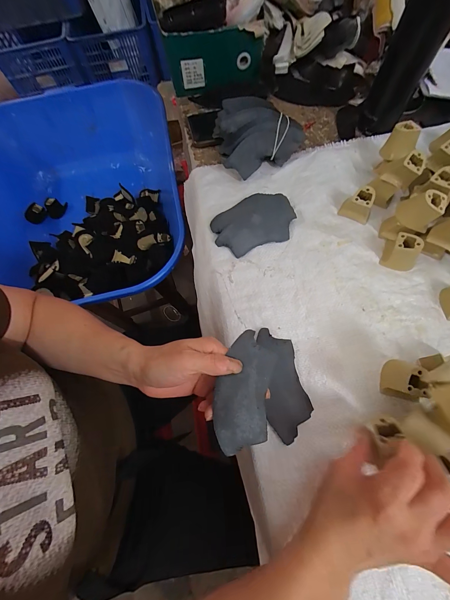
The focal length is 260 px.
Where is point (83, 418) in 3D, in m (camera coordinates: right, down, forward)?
(-0.173, 0.144, 0.316)

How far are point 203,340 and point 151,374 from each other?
60mm

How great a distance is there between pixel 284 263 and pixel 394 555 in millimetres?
308

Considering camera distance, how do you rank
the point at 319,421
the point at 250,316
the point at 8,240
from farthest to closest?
the point at 8,240, the point at 250,316, the point at 319,421

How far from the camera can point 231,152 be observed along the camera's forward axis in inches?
15.82

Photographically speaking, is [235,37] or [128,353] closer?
[128,353]

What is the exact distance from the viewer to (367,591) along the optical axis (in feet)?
0.809

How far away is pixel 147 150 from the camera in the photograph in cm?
76.3

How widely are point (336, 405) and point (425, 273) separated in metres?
0.228

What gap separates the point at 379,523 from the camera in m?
0.191

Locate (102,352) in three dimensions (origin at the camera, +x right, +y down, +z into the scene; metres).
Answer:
(-0.133, 0.057, 0.282)

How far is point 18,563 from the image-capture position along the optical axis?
0.182 meters

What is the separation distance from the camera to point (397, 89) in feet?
1.340

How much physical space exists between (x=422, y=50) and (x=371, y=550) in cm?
58.9

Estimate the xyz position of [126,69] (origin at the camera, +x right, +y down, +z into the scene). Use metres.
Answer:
(-0.517, -1.217, 1.369)

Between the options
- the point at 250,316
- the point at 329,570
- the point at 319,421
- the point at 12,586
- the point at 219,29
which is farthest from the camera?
the point at 219,29

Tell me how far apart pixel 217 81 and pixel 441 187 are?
45.4 centimetres

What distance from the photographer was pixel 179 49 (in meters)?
0.456

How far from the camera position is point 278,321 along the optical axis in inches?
13.53

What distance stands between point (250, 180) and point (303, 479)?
0.420 meters

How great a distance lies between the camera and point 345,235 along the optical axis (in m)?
0.389

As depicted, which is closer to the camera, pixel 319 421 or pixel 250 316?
pixel 319 421
